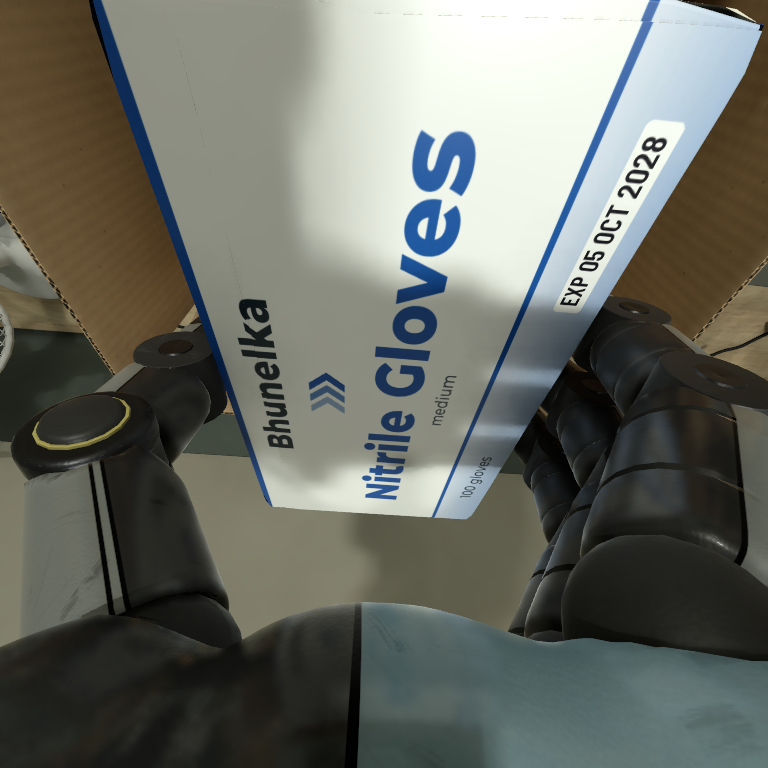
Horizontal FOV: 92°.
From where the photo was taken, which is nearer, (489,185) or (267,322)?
(489,185)

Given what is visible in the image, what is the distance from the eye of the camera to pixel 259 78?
0.07 m

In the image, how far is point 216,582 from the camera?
7.1 cm

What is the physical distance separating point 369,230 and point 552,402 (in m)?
0.10

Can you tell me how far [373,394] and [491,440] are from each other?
5.7 centimetres

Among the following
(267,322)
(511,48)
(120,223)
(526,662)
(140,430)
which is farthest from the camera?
(120,223)

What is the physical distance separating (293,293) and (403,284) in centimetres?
3.1

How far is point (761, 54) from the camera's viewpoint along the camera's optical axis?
0.20 meters

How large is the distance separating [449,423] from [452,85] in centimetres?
10.7

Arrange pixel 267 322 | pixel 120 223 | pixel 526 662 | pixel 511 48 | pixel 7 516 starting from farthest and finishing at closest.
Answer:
pixel 7 516
pixel 120 223
pixel 267 322
pixel 511 48
pixel 526 662

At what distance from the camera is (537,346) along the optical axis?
0.12 m

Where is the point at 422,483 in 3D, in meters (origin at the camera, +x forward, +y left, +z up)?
(0.185, -0.019, -0.050)

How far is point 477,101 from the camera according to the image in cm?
7.1

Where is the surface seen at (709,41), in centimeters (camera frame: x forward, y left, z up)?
(6.4, -5.7, 6.0)

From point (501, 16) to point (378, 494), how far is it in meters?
0.18

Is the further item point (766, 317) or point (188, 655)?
point (766, 317)

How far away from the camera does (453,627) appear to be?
3.6 centimetres

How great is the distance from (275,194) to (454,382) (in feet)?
0.26

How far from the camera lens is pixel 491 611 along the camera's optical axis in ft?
1.52

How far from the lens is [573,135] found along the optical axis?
2.94 inches

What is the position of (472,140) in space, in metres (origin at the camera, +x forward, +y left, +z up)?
(0.076, -0.018, 0.050)

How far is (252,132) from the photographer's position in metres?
0.08

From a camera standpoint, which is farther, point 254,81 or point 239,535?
point 239,535
